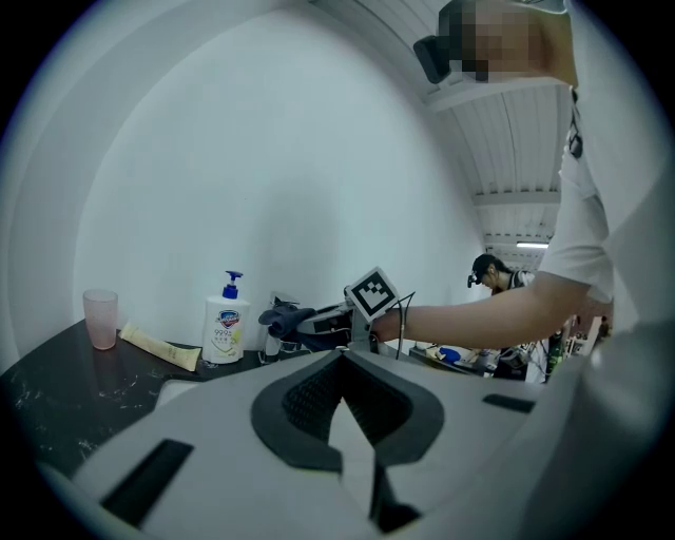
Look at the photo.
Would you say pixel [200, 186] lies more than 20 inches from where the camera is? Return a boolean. false
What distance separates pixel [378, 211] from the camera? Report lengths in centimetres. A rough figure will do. around 63 centimetres
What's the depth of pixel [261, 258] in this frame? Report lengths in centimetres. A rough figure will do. around 38 centimetres
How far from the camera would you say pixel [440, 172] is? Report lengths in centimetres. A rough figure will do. around 108 centimetres
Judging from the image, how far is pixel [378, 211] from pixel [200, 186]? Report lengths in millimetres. around 599 millimetres
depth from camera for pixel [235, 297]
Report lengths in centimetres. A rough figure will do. around 29 centimetres
